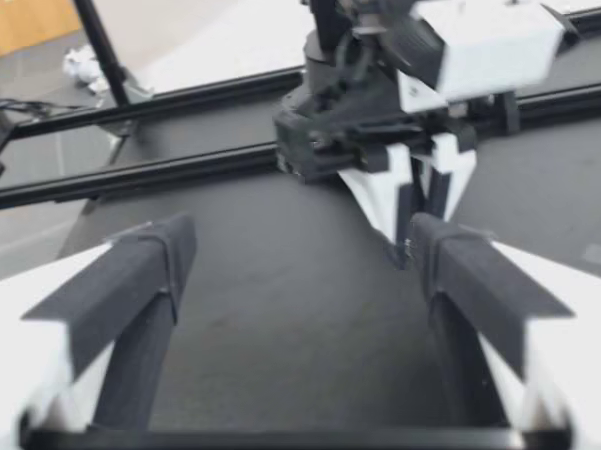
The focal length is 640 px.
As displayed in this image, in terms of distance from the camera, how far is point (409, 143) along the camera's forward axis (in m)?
0.384

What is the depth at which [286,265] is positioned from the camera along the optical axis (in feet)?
1.738

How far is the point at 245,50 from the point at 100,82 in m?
2.153

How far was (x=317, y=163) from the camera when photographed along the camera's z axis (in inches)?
14.84

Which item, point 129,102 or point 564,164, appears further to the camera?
point 129,102

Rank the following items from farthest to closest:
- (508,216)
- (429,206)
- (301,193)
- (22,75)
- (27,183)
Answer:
(22,75) > (27,183) > (301,193) > (508,216) > (429,206)

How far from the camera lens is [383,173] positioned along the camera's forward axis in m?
0.372

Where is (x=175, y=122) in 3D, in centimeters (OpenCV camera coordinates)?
(-15.5, -12.7, 79.2)

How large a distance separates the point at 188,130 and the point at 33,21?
324.1 cm

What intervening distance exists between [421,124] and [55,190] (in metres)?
0.467

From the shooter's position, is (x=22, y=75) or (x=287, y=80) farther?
(x=22, y=75)

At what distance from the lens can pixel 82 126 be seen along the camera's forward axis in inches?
32.81

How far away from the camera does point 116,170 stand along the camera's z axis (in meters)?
0.693

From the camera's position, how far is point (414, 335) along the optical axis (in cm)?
44.0

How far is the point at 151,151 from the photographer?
74.4 centimetres

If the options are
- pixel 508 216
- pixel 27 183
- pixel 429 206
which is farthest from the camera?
pixel 27 183

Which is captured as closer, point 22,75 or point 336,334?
point 336,334

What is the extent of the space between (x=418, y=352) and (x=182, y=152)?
0.402 meters

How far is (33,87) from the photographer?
3038 millimetres

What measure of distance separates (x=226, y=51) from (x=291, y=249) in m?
0.401

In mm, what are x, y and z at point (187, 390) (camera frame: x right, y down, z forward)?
(-79, 116, 443)

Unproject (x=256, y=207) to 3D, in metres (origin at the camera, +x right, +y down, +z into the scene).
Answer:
(-0.042, -0.017, 0.607)

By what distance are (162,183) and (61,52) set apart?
304.3 centimetres
